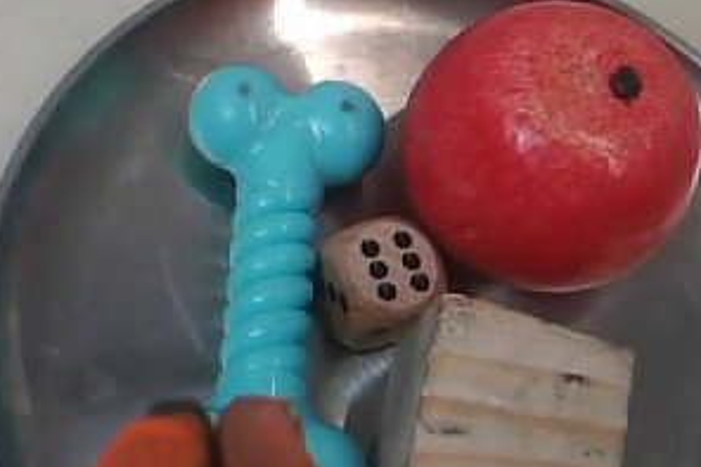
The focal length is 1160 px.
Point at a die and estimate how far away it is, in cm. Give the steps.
Location: (382, 266)
Edges: (327, 324), (420, 232)
Apparent size = sqrt((420 - 327)**2 + (324 - 232)**2) = 131 px
Physical size ~ 3.6 cm
Distance = focal length * physical size / apparent size = 1160 * 3.6 / 131 = 31.9 cm
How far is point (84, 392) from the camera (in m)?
0.317
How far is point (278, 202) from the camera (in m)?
0.327
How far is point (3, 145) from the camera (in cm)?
35.3
